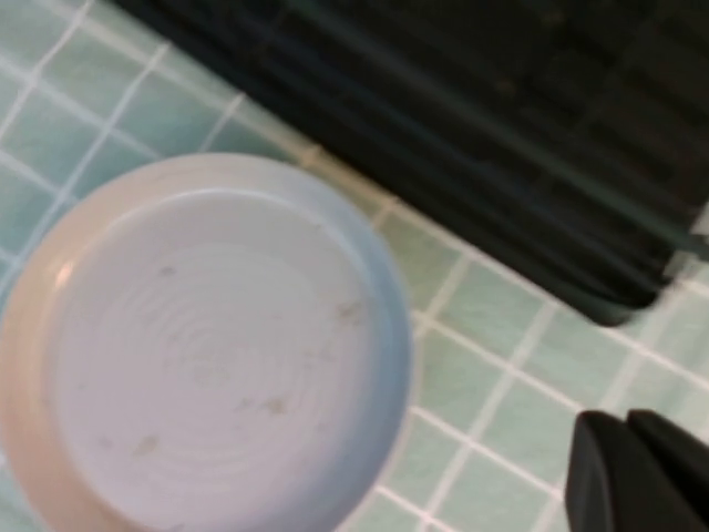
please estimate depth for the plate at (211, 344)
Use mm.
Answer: 333 millimetres
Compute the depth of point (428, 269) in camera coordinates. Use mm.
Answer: 355 millimetres
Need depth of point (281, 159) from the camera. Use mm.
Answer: 362 millimetres
